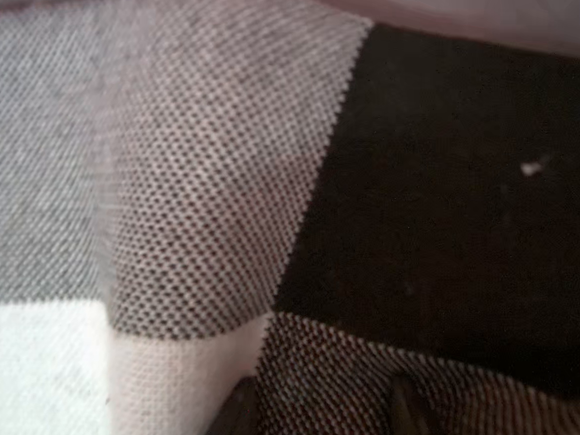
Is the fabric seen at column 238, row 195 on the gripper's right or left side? left
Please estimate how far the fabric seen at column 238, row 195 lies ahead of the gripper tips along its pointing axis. about 0.017 meters
